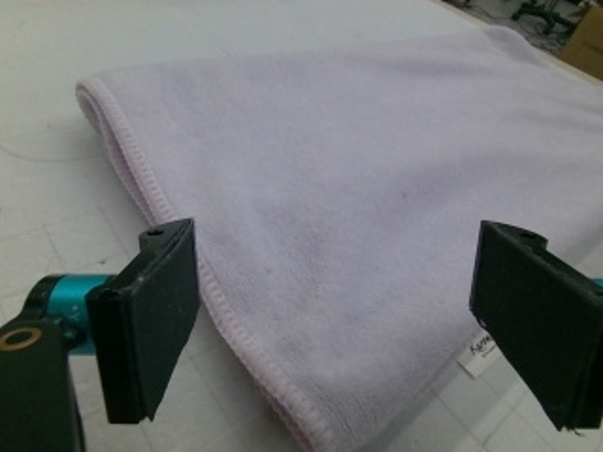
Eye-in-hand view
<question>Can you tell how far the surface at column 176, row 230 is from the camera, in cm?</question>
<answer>About 8.9 cm.</answer>
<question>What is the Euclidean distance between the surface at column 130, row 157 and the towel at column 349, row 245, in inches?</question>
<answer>About 3.5 in.</answer>
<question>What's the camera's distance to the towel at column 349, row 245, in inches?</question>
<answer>About 6.2 in.</answer>
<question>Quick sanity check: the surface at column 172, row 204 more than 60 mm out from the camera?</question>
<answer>Yep.</answer>
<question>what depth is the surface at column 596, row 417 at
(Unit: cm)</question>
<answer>About 6.7 cm.</answer>
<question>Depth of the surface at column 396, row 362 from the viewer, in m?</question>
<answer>About 0.108 m.</answer>
